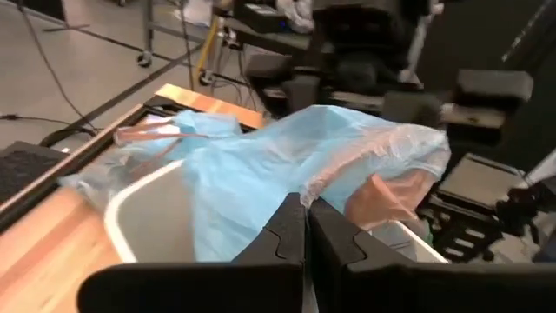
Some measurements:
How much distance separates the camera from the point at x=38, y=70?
about 2241 mm
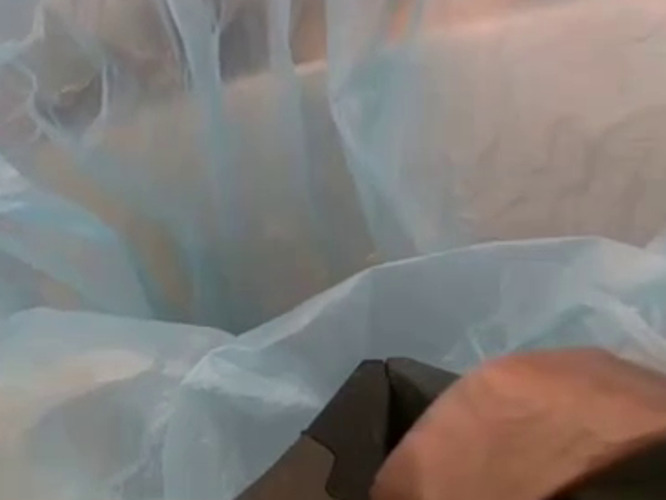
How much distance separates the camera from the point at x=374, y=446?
about 71 mm
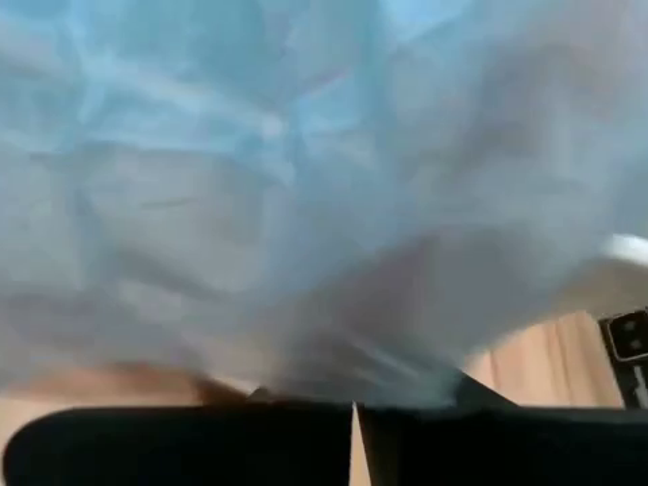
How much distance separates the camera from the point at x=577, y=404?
about 400 mm
